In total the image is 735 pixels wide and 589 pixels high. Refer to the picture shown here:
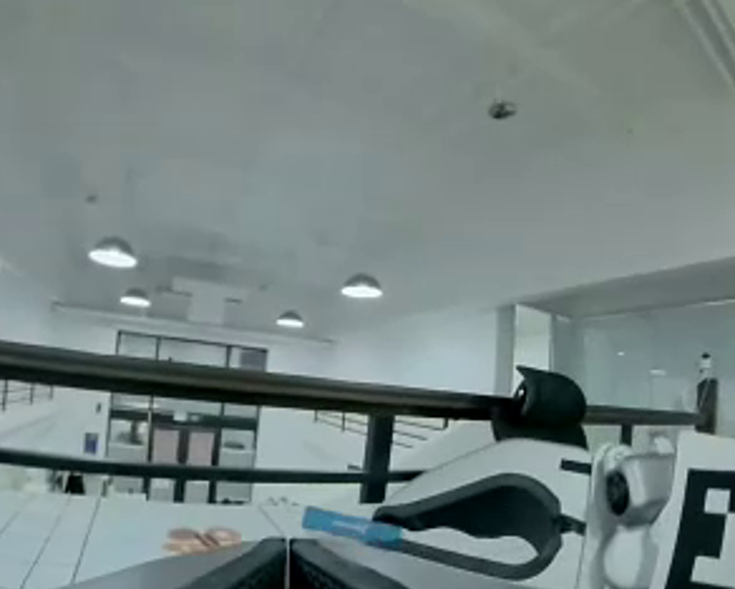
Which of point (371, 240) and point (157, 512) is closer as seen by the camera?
point (157, 512)

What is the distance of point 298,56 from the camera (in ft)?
9.469

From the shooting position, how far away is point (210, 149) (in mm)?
3780

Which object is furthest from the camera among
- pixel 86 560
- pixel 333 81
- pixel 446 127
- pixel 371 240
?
pixel 371 240

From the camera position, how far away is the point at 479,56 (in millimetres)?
2864

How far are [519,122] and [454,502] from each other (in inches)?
156.85

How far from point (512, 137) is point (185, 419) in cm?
704.0

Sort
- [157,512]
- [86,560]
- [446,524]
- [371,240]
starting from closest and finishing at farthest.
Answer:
[446,524]
[86,560]
[157,512]
[371,240]

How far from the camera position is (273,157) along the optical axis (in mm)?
4009

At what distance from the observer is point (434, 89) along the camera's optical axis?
322.4cm

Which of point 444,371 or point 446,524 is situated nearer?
point 446,524

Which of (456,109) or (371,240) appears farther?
(371,240)

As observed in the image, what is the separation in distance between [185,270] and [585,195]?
19.055 ft

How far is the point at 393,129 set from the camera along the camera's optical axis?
3.720 m

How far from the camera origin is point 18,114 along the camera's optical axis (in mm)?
2620

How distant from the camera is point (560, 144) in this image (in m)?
3.724

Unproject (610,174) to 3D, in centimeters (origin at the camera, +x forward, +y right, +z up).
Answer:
(362.8, 242.4, 122.0)

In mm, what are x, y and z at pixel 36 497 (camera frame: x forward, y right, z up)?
(417, -534, -324)

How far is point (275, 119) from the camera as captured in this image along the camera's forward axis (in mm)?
3525

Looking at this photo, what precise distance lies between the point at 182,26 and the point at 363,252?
4013 millimetres

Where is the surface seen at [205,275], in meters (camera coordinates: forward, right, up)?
(6.268, -2.801, 0.387)

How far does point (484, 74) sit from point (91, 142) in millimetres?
3783

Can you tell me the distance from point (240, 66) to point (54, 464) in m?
3.283
